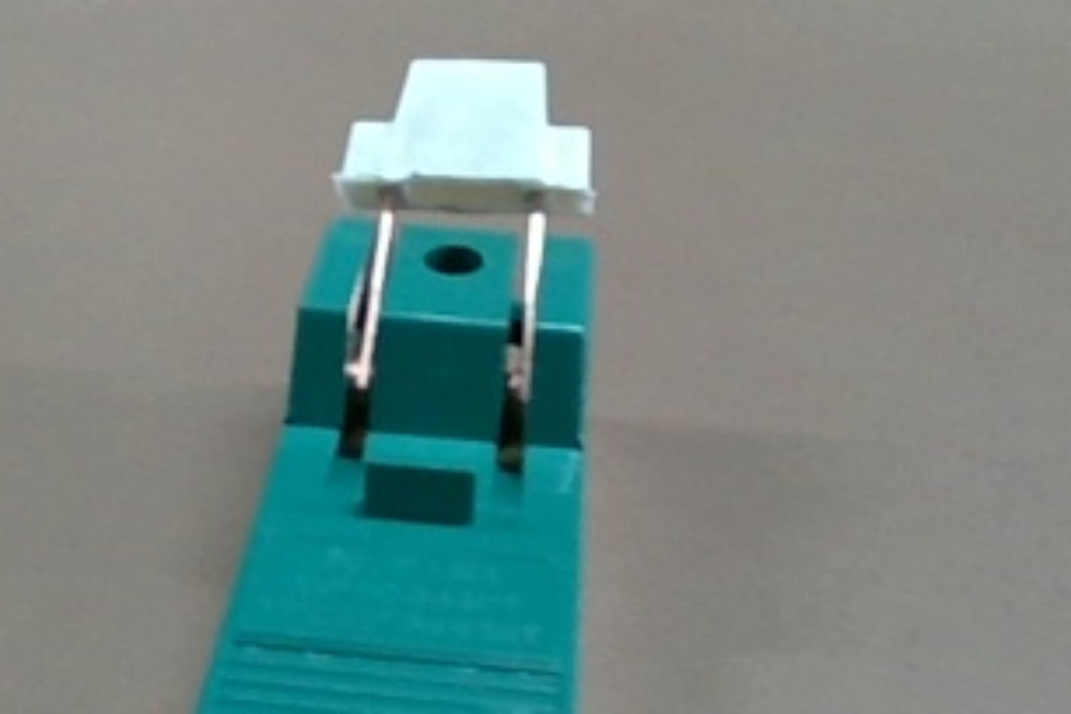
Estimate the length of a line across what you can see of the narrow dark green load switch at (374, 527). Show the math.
True span: about 4.2 cm
Edge pixels: (257, 518), (581, 544)
Apparent span = sqrt((581 - 257)^2 + (544 - 518)^2) = 325 px
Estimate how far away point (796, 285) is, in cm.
29.0
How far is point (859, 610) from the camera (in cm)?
21.1
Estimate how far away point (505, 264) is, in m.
0.20
